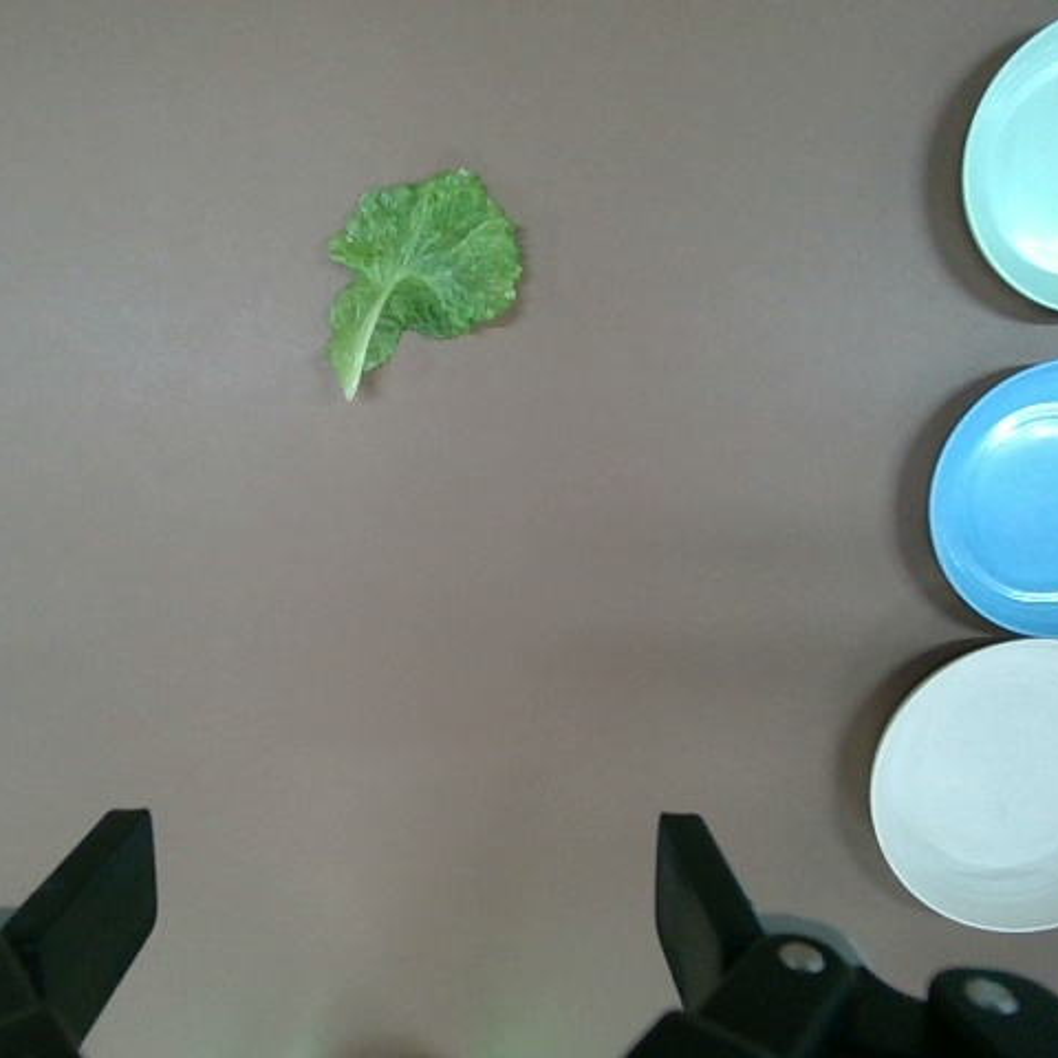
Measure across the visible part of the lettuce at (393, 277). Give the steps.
Real span ≈ 14.2 cm
Edge pixels: (329, 312), (507, 216)
Span in the image = √((507 - 329)² + (312 - 216)²) = 202 px
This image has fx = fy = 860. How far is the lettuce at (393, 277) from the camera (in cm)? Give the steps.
Depth = focal length × real span / span in the image = 860 × 14.2 / 202 = 60.5 cm
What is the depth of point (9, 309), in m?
0.615
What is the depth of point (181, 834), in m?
0.673
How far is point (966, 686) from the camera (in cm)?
63.3
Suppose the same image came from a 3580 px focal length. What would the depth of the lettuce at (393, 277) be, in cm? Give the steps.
Depth = focal length × real span / span in the image = 3580 × 14.2 / 202 = 251.7 cm
